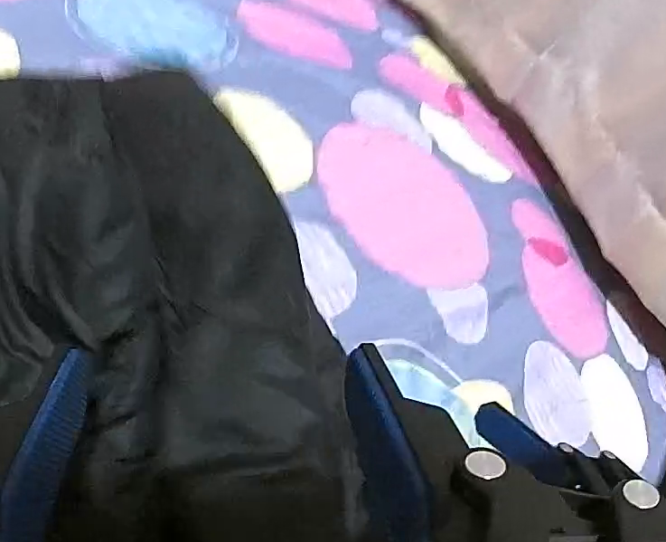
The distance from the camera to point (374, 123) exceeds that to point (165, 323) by 26.4 centimetres.
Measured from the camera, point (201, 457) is 20.8 centimetres away.
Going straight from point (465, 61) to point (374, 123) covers 26.1 centimetres.
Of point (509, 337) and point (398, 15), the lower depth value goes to point (509, 337).
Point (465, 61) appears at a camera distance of 67.6 centimetres.
